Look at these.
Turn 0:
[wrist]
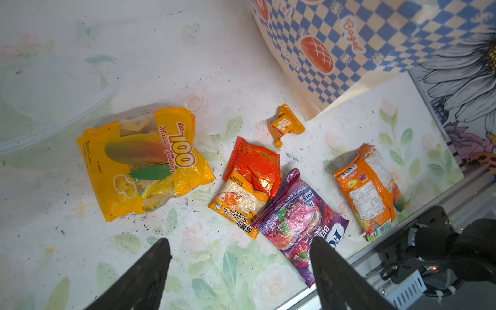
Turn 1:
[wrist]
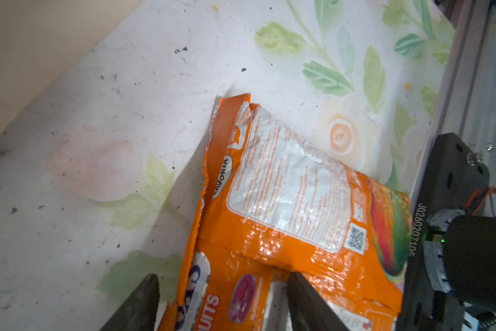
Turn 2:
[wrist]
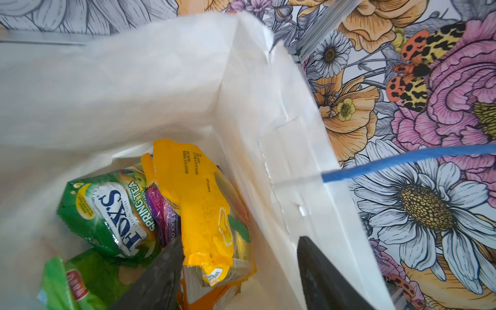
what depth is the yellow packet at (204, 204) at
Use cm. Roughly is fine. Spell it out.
seventeen centimetres
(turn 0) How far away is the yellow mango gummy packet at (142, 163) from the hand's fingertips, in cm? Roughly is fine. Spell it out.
twenty-one centimetres
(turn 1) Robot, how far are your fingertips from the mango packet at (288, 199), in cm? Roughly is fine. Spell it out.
five centimetres
